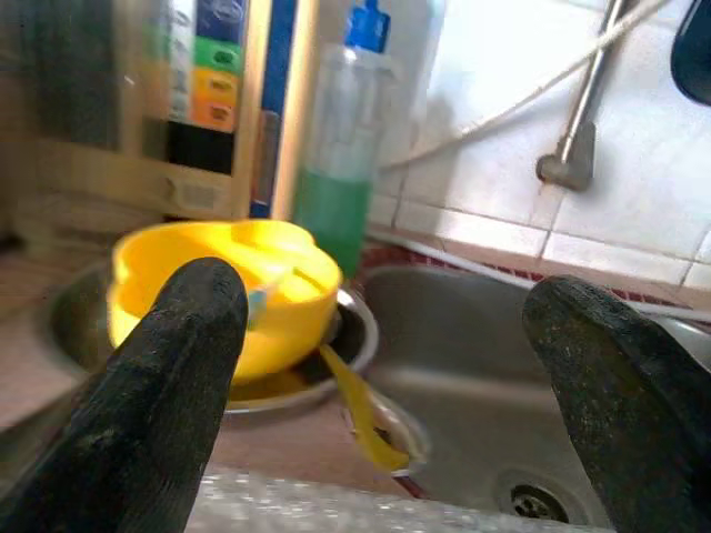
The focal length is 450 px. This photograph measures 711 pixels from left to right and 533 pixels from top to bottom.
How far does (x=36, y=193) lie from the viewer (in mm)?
295

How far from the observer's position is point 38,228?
300mm

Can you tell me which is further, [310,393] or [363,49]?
[363,49]

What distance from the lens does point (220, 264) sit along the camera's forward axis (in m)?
0.095

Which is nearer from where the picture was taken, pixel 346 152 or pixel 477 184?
pixel 346 152

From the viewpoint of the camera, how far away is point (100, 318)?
8.75 inches

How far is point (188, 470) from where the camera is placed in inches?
2.82

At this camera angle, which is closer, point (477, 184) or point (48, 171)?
point (48, 171)

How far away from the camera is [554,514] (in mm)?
403

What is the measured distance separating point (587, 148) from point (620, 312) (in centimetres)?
43.4

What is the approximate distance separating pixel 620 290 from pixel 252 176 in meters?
0.426

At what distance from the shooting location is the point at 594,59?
0.460 metres

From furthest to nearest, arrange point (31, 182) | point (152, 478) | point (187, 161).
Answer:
point (187, 161) → point (31, 182) → point (152, 478)

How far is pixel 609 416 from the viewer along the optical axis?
0.243 ft

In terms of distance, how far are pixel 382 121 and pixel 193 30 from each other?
0.472ft

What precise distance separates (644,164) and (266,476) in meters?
0.546

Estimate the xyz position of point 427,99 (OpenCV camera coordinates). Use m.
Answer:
(0.074, -0.182, 0.496)

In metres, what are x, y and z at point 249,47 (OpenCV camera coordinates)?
(-0.076, -0.150, 0.310)

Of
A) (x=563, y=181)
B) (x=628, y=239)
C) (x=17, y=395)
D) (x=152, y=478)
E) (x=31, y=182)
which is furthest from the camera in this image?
(x=628, y=239)

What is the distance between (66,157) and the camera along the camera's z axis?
0.299 meters

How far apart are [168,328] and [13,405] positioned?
0.559 ft

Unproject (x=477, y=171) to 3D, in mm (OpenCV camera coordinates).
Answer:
(137, -109, 525)

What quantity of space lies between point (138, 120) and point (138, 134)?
1.0cm
